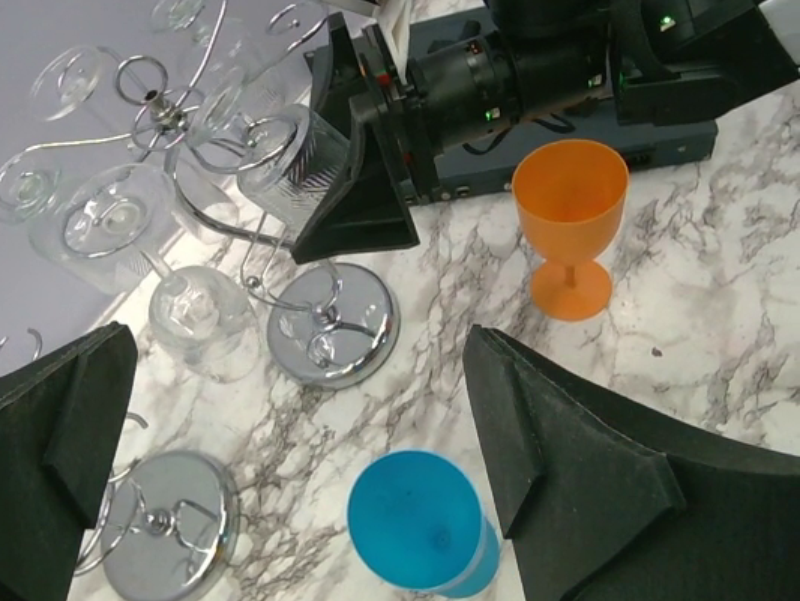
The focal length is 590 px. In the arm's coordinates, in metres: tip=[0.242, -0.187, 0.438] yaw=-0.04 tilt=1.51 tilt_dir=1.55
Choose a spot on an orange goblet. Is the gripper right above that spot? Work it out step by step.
Orange goblet: pixel (571, 184)
Where the gripper would land: (480, 576)
Error right in the picture ≈ 0.130 m
Error up in the picture ≈ 0.274 m
Picture right, in the arm's axes = (cos(yaw), sin(yaw)) = (cos(-0.04), sin(-0.04)) = (0.999, -0.040)
Picture up, in the arm's axes = (-sin(yaw), cos(yaw)) = (0.040, 0.999)
Move = error right * picture right + error up * picture up = 0.130 * (0.999, -0.040) + 0.274 * (0.040, 0.999) = (0.141, 0.269) m
Target = tip + move = (0.242, -0.187) + (0.141, 0.269) = (0.383, 0.082) m
Distance to move = sqrt(0.141^2 + 0.269^2) = 0.304 m
Lined up (within 0.02 m)? 0.304 >= 0.02, so no
